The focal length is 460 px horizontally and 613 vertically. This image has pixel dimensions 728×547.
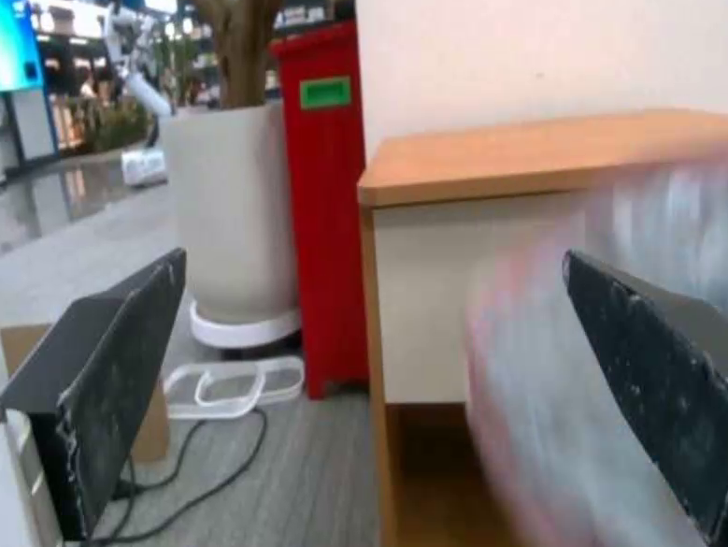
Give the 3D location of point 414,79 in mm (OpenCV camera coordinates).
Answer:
(76, -223, 699)

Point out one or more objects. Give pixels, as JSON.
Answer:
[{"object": "garbage bag", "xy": [557, 384]}, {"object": "table", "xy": [537, 156]}]

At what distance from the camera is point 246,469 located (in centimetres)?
84.2

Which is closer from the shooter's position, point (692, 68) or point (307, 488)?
point (692, 68)

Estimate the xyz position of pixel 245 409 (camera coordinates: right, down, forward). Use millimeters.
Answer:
(-261, 222, 993)

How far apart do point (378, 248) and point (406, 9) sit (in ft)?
1.312

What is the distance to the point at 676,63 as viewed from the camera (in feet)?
2.164

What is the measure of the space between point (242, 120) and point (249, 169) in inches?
3.25

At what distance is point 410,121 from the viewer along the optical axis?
0.714m

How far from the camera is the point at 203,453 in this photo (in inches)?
35.05

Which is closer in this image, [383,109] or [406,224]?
[406,224]

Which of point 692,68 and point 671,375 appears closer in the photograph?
point 671,375

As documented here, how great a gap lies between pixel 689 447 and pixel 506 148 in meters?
0.421

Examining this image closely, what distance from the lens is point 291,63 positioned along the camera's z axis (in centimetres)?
85.5

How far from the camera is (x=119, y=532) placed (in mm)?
733

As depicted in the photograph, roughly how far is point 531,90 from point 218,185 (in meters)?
0.654

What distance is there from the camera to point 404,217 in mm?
387

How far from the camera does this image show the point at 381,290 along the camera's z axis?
0.407 metres
